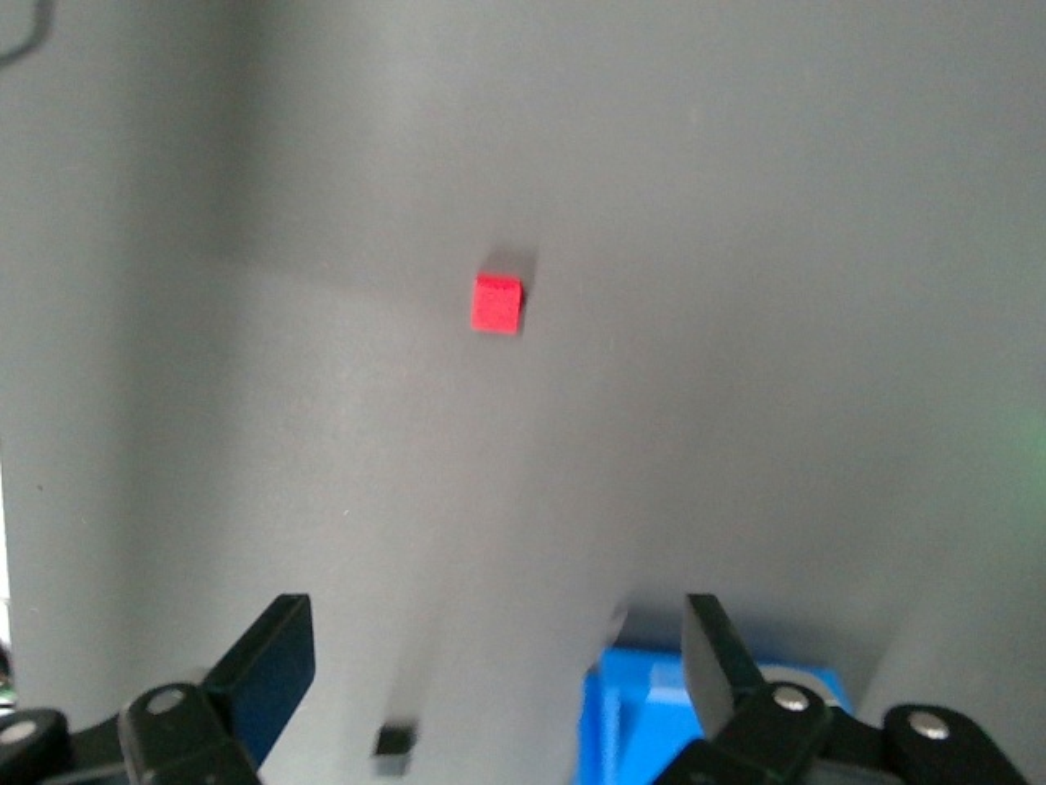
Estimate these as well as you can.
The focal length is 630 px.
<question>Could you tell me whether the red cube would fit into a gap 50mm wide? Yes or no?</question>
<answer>yes</answer>
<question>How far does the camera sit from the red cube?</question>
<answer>481mm, roughly.</answer>
